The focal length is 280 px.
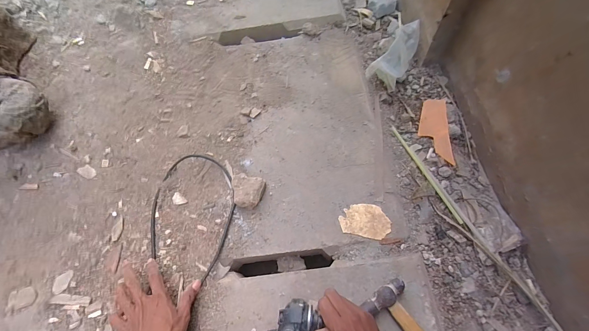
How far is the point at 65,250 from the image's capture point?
1.743 ft

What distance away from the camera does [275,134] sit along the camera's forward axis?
0.645 meters

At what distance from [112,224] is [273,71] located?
0.502m

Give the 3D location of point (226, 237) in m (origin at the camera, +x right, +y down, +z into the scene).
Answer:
(-0.133, 0.141, 0.550)

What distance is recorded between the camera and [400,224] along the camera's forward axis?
0.547 meters

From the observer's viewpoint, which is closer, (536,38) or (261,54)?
(536,38)

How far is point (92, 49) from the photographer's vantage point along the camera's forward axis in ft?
2.349

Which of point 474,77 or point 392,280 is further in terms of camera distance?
point 474,77

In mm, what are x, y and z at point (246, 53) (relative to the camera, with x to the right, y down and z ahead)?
(-129, -300, 754)

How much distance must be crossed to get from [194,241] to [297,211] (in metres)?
0.212

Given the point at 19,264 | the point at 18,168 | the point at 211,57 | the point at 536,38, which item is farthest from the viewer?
the point at 211,57

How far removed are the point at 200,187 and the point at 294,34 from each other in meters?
0.488

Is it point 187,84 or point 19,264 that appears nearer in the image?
point 19,264

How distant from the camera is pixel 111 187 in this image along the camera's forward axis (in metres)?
0.591

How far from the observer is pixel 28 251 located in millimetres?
522

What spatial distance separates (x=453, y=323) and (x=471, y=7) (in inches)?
23.15

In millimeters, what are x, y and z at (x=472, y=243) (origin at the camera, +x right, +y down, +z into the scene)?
(326, 143, 515)

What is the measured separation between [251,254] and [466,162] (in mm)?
485

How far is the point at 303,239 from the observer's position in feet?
1.786

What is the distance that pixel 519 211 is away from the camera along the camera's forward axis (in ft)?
1.650

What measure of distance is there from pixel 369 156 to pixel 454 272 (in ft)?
0.873

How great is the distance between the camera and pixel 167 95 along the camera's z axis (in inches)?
27.93

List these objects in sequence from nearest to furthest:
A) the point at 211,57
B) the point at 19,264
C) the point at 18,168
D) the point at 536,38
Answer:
1. the point at 536,38
2. the point at 19,264
3. the point at 18,168
4. the point at 211,57
